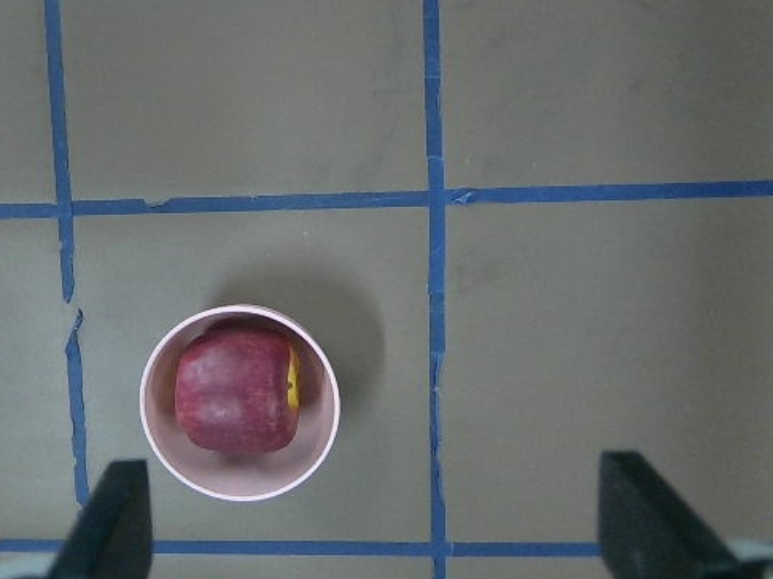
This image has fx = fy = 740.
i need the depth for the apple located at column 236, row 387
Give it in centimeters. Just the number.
43.3

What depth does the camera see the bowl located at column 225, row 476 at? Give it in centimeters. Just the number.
45.4

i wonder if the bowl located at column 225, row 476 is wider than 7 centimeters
Yes

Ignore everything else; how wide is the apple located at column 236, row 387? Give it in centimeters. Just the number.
7.2

